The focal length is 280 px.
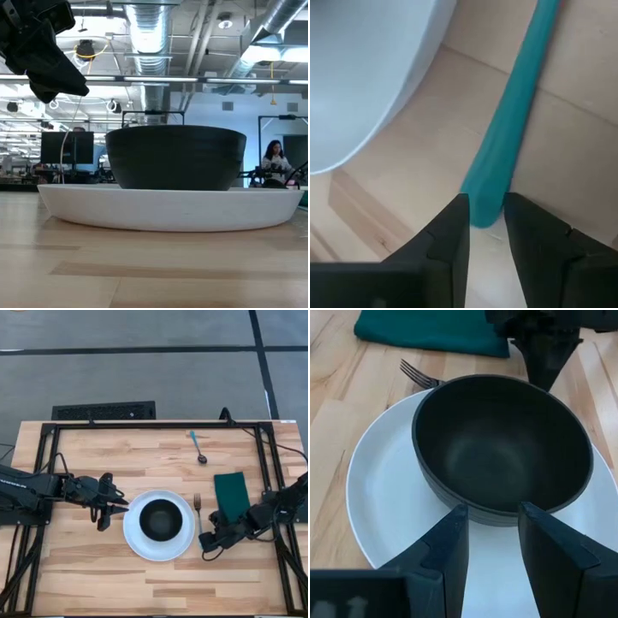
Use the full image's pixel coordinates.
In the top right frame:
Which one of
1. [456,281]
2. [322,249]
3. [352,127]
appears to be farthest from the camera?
[322,249]

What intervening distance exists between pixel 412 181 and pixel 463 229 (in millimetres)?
65

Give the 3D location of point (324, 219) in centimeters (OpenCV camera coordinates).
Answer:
(-9.9, 4.6, 19.5)

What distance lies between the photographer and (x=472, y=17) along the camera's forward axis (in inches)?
3.94

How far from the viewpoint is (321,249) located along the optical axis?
0.678ft

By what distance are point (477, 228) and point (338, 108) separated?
3.91 inches

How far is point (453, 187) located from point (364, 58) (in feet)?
0.241

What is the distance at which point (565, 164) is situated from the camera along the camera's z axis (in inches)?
3.66

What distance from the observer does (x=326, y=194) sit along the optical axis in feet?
0.609

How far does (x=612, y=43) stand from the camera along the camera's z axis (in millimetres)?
78

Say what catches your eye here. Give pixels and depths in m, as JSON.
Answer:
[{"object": "plate", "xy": [325, 85], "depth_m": 0.154}]

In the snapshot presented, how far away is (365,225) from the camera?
0.167m

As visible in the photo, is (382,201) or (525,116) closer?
(525,116)

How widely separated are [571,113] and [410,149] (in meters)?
0.075

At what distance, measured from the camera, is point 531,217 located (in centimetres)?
8.4

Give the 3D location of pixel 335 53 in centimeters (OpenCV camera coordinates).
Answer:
(-6.6, -5.2, 14.2)

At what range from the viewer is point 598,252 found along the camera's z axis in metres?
0.062

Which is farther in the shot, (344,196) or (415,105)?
(344,196)
